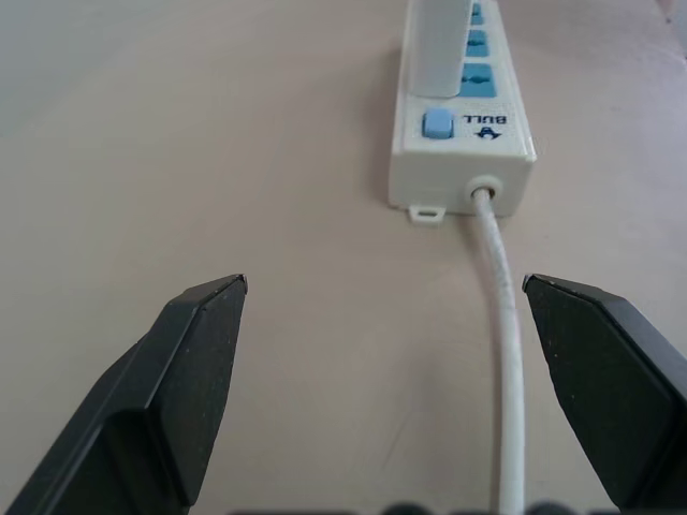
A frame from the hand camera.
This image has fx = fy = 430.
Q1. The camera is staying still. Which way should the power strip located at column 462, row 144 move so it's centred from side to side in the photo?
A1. Left

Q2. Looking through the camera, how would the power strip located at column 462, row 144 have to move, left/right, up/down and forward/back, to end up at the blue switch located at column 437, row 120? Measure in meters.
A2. 0.009 m to the left; 0.011 m up; 0.005 m forward

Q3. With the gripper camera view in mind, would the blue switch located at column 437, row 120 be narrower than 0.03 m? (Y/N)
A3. Y

